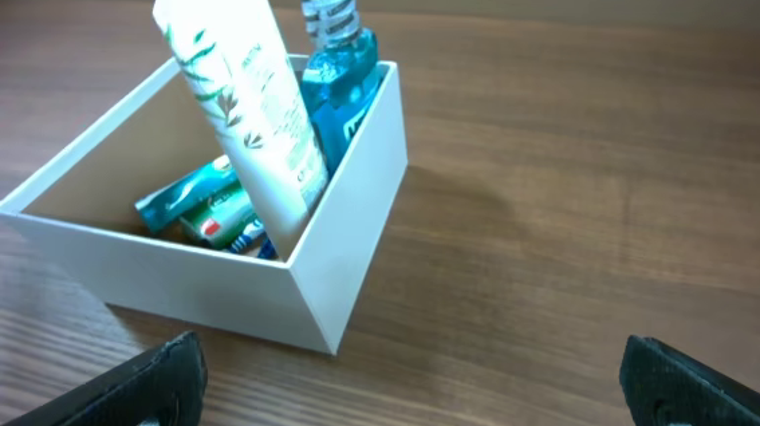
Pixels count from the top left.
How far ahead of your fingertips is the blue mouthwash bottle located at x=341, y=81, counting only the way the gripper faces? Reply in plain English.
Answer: Looking down the gripper's axis, the fingertips are behind the blue mouthwash bottle located at x=341, y=81 by 0.193 meters.
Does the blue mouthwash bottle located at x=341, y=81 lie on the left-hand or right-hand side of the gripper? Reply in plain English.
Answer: To reach the blue mouthwash bottle located at x=341, y=81, the hand has to go left.
